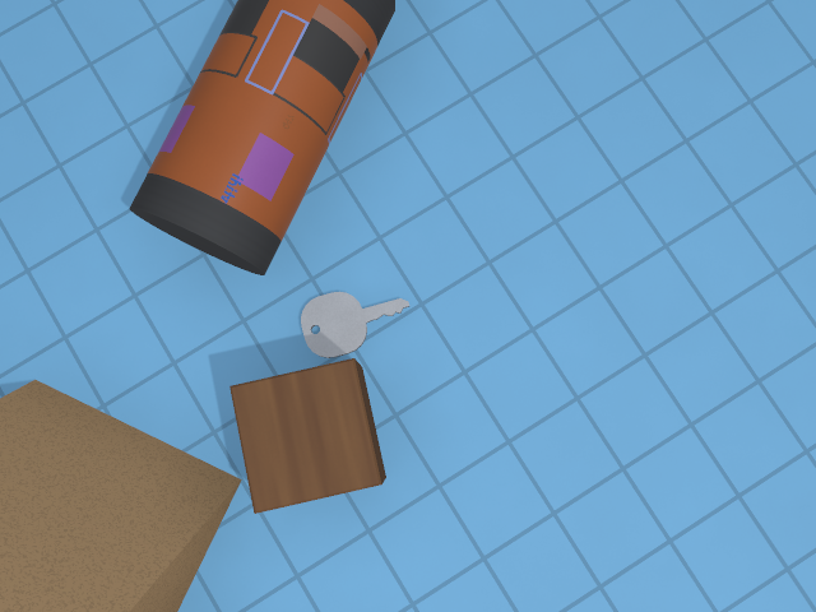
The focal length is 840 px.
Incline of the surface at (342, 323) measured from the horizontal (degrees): 0
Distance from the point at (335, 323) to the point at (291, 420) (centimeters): 6.1
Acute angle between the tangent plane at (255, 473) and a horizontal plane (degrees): 1
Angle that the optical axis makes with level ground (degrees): 82
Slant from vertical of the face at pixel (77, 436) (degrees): 25
